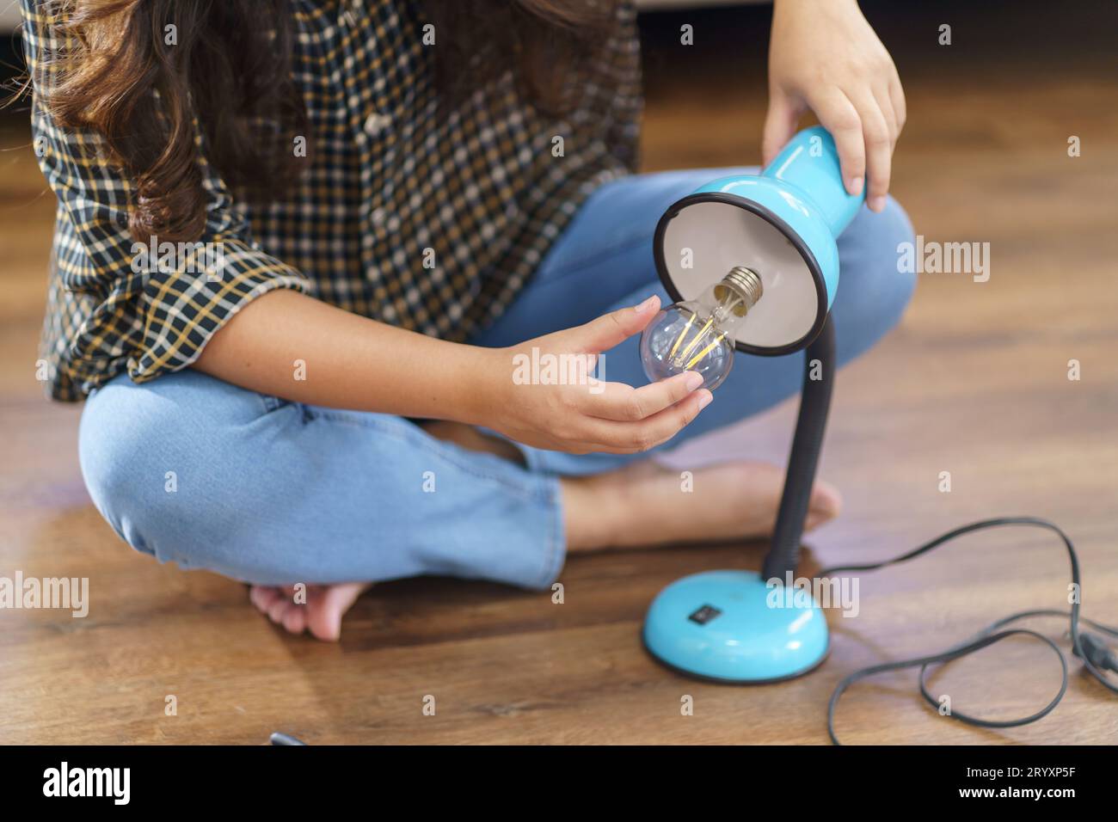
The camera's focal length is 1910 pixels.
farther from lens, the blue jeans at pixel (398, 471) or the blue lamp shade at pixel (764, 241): the blue jeans
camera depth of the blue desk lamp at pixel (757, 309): 4.0 feet
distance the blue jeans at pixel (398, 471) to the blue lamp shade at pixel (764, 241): 1.2 feet
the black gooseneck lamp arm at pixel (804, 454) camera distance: 4.5 feet
